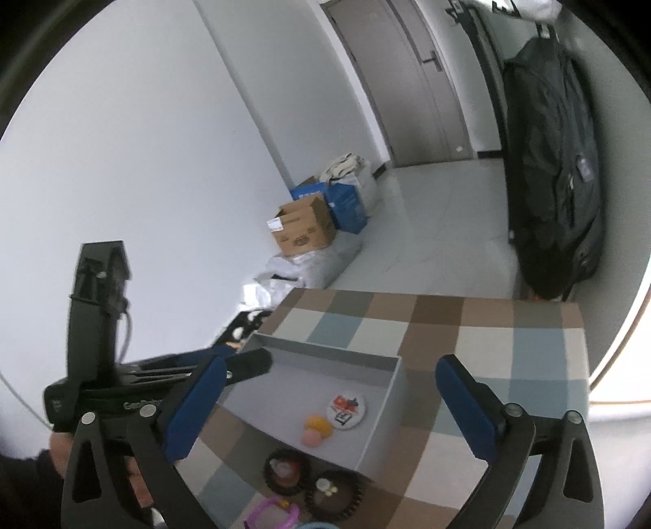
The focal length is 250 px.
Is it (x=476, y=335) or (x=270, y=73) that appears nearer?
(x=476, y=335)

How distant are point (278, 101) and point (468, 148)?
165.9 centimetres

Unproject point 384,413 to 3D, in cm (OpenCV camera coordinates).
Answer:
(3.7, 9.3, 15.9)

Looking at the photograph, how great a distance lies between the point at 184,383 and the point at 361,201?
1.484 meters

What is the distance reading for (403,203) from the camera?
1.574 meters

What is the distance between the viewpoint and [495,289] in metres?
0.761

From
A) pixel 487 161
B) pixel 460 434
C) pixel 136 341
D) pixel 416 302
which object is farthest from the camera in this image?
pixel 487 161

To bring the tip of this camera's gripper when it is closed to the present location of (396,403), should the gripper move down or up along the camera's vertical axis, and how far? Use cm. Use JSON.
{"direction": "down", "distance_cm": 6.1}

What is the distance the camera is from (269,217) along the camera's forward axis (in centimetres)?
125.6

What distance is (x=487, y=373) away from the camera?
0.640ft

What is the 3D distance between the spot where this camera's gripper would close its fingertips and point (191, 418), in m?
0.080

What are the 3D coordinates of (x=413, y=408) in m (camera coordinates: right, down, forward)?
(0.075, 0.116, 0.203)

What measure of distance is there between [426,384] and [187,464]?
30.4 cm

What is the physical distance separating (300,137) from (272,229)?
70.5cm

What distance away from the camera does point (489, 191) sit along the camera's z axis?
4.295 feet

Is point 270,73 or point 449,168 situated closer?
point 270,73

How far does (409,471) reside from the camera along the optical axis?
156 millimetres

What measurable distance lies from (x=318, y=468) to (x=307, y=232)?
106.0cm

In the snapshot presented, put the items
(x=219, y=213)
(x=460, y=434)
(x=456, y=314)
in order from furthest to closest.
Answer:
(x=219, y=213)
(x=456, y=314)
(x=460, y=434)

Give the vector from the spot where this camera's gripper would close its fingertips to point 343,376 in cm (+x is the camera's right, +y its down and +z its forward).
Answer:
(1.0, 6.2, 12.3)

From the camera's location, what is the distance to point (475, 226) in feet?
3.573

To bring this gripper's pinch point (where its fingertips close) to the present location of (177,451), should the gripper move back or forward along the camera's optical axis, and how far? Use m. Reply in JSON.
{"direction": "back", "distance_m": 0.074}

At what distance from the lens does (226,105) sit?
0.944 metres

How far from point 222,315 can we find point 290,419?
96.0cm

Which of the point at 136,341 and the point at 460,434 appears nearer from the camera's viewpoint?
the point at 460,434

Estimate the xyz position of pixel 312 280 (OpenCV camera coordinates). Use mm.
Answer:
(-88, -12, 1121)

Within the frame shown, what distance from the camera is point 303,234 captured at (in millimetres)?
1169
